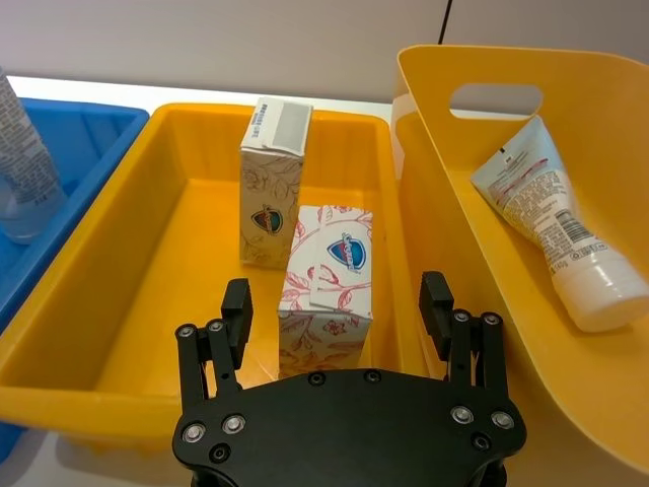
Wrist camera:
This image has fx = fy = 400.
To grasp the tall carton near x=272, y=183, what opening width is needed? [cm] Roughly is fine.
3 cm.
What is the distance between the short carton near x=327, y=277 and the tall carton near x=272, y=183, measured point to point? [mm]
94 mm.
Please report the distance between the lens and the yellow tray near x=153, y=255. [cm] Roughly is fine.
29 cm.
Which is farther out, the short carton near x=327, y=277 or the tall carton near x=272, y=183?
The tall carton.
